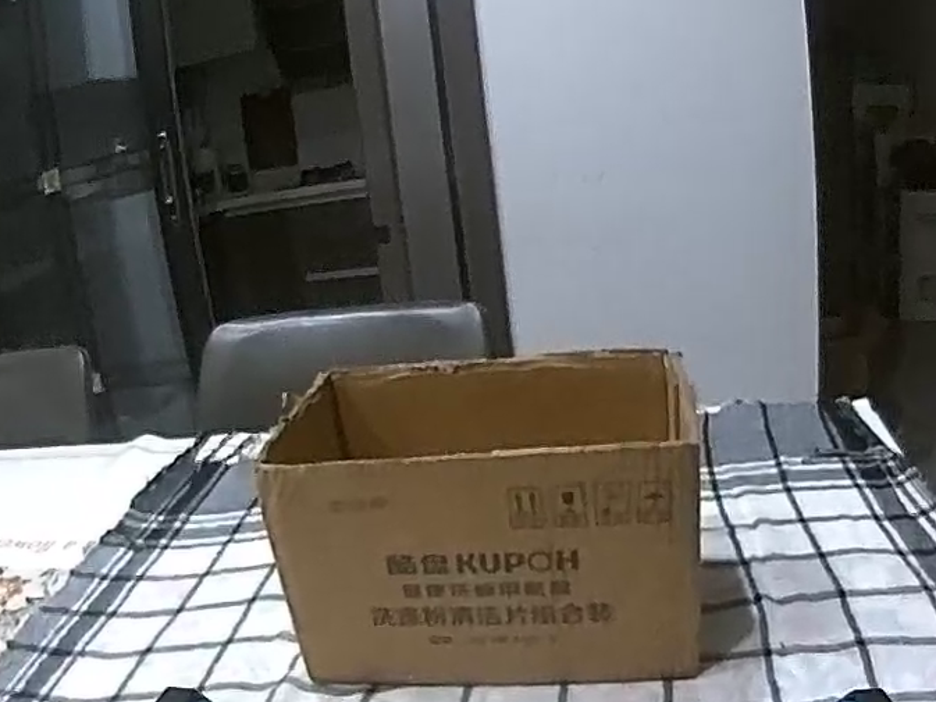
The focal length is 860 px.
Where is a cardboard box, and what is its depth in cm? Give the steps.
Pixel: (468, 523)
Endpoints: (267, 526), (697, 513)
Span in the image = sqrt((697 - 267)^2 + (526 - 513)^2) = 430 px
Actual span: about 22.9 cm
Distance = focal length * actual span / span in the image = 860 * 22.9 / 430 = 45.8 cm
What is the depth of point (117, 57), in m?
1.610
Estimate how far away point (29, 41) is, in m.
1.604
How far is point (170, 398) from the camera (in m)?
1.949
